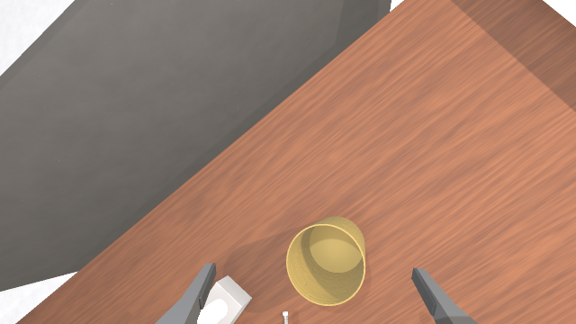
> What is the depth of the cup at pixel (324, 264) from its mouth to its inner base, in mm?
roughly 145 mm
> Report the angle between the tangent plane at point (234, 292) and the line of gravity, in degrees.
roughly 1°
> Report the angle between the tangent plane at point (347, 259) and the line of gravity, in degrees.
roughly 90°
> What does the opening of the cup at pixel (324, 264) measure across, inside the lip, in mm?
roughly 92 mm
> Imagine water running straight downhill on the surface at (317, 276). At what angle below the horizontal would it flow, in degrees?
roughly 90°
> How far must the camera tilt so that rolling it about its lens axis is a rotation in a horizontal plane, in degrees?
roughly 16°
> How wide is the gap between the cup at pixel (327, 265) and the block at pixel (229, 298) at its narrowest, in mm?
roughly 134 mm
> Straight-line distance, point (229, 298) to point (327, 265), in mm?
roughly 174 mm
